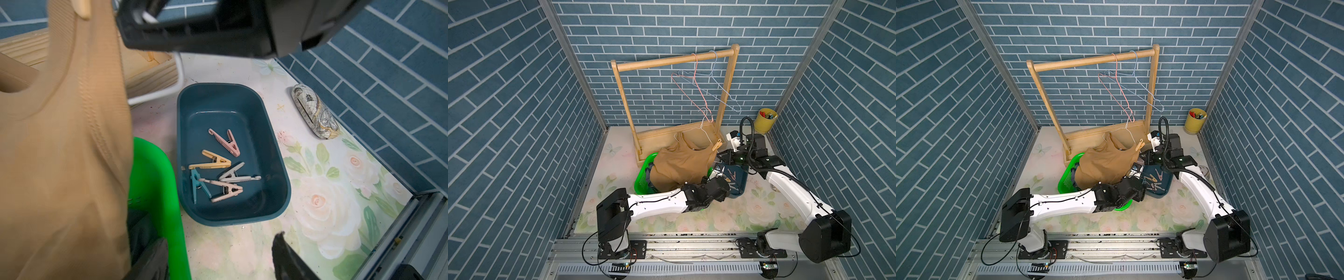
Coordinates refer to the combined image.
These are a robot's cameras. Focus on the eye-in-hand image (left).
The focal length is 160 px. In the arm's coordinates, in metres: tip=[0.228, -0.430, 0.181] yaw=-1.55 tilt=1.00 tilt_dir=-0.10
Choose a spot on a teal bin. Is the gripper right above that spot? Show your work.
Teal bin: pixel (218, 115)
Where the gripper would land: (199, 244)
Gap right in the picture ≈ 0.028 m
Gap up in the picture ≈ 0.231 m
Picture right, in the arm's axes = (cos(yaw), sin(yaw)) = (cos(-1.55), sin(-1.55)) = (0.021, -1.000)
Picture up, in the arm's axes = (-sin(yaw), cos(yaw)) = (1.000, 0.021)
Move = gap right · picture right + gap up · picture up = 0.028 · (0.021, -1.000) + 0.231 · (1.000, 0.021) = (0.232, -0.023) m
Goal = tip + move = (0.228, -0.430) + (0.232, -0.023) = (0.460, -0.453) m
Distance to move = √(0.232² + (-0.023)²) = 0.233 m
Lined up (within 0.02 m)? 0.233 ≥ 0.02, so no
